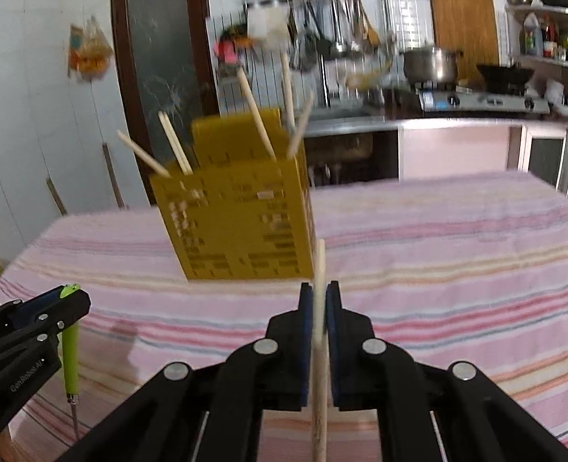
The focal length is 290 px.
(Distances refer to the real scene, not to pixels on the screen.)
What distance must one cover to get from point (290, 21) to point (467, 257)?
1.40m

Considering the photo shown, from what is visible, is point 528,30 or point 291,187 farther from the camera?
point 528,30

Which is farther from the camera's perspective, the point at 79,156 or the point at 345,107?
the point at 79,156

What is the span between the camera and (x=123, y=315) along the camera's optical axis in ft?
0.93

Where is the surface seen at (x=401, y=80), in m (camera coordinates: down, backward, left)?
(-0.788, -1.299, -0.602)

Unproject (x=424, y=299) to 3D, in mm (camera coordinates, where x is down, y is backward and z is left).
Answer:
(63, -234, -123)

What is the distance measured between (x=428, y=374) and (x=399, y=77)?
1.59 metres

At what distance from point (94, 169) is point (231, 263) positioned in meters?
1.76

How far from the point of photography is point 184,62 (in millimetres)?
1380

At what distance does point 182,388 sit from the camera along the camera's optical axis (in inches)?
2.46

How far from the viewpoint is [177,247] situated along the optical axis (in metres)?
0.31

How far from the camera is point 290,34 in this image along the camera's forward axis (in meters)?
1.20

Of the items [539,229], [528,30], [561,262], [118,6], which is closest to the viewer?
[561,262]

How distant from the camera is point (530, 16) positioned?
2.789ft

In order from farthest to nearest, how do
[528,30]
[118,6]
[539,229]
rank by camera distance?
1. [118,6]
2. [528,30]
3. [539,229]

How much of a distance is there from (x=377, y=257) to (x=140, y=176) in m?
1.83

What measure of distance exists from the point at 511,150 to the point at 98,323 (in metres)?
1.46

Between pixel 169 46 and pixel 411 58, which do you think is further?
pixel 169 46

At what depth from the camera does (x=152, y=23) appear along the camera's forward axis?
125.9 cm

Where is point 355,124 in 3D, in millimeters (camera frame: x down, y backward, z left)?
(-373, -955, -246)

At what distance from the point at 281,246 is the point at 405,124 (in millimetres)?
852

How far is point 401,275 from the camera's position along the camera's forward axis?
267 mm

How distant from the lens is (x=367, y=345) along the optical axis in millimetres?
76
